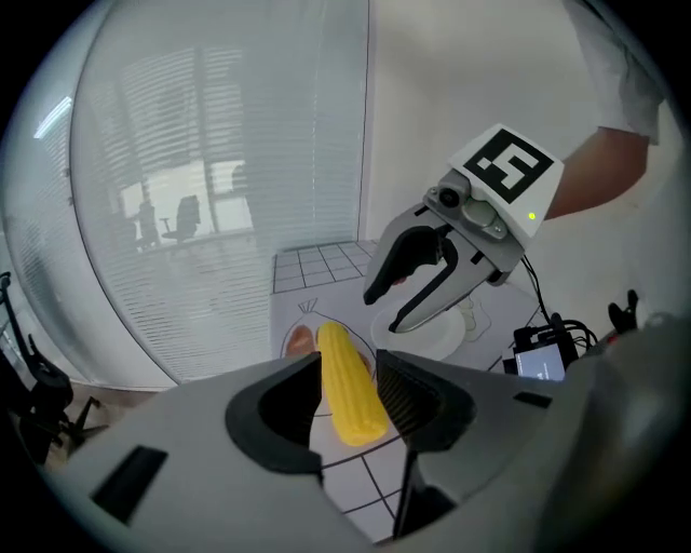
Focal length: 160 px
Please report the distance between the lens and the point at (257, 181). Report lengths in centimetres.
roughly 38.7 cm
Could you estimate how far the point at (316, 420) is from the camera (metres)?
roughly 0.135 m
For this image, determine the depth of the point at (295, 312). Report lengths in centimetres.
roughly 27.4 cm
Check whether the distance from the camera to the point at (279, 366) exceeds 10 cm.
no
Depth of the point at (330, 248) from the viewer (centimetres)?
roughly 51.5 cm
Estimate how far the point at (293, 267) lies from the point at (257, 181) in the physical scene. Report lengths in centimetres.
roughly 26.7 cm
